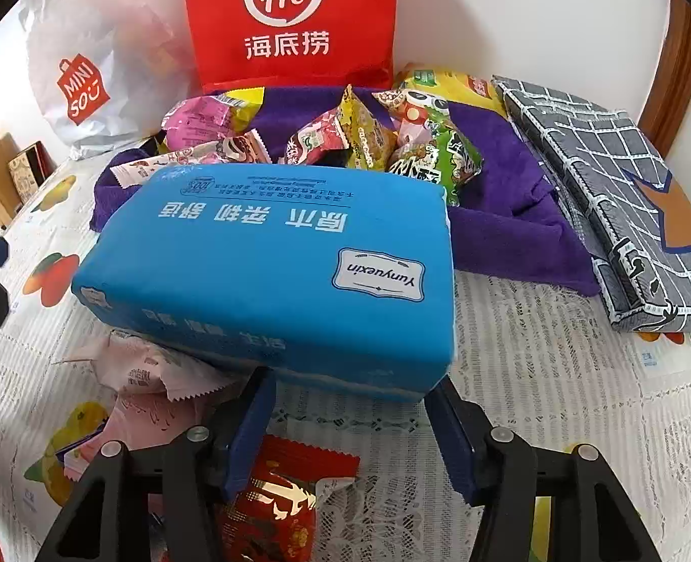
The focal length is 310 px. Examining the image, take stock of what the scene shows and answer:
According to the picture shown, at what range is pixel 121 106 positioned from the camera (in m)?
0.262

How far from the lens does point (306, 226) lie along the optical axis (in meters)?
0.104

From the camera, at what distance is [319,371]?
10.1 cm

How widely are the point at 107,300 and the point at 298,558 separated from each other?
4.56 inches

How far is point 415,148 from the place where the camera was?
0.606 feet

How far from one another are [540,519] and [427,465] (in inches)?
2.45

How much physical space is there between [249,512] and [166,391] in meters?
0.049

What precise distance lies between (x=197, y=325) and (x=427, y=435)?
0.099 metres

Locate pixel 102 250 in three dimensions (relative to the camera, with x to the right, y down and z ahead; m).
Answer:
(-0.104, -0.014, 0.102)

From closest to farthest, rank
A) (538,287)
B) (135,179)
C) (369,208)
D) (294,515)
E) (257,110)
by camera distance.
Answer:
(294,515) < (369,208) < (135,179) < (538,287) < (257,110)

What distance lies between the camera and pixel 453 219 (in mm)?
150

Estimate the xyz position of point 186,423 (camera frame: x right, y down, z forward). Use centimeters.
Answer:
(-6.0, 5.2, 9.6)

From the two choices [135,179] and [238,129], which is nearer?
[135,179]

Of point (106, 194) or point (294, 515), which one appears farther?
point (106, 194)

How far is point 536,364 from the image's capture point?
0.134 m

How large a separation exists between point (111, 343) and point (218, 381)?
0.046 meters

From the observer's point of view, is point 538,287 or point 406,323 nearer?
point 406,323

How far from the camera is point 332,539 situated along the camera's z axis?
8.8 centimetres

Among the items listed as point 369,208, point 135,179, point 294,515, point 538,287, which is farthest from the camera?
point 538,287

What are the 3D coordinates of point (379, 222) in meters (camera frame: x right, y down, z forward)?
(0.012, -0.020, 0.106)

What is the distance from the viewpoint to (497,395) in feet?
0.410

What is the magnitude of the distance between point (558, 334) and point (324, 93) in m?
0.308

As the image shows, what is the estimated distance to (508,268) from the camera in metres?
0.163
